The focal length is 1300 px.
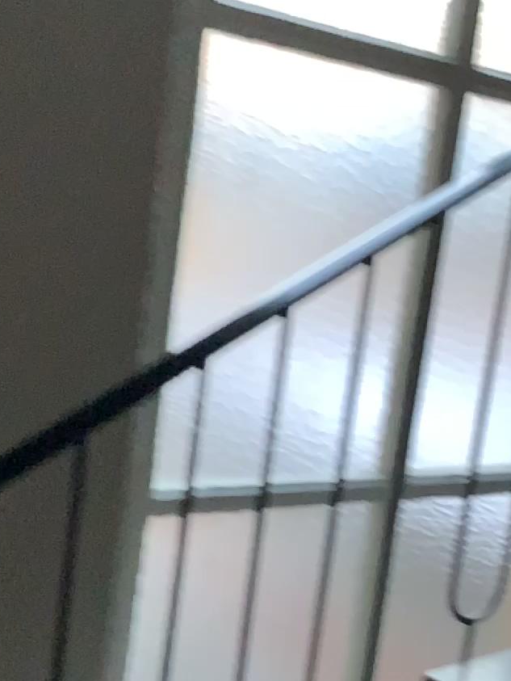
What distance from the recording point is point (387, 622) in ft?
9.09

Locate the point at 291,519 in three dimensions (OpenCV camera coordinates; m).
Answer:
(0.07, 0.36, 2.60)

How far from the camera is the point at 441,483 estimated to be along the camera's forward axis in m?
2.59

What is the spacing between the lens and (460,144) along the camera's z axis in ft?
8.60

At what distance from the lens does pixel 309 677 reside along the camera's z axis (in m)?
2.69

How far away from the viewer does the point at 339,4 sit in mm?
2436

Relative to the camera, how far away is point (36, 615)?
6.38 feet

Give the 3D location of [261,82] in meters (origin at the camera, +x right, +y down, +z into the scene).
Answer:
(0.01, -0.44, 2.29)

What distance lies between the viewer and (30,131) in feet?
5.88

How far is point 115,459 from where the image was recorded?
1.86 m

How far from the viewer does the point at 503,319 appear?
10.2ft

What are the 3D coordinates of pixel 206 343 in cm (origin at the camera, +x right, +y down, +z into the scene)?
(-7, 1, 178)
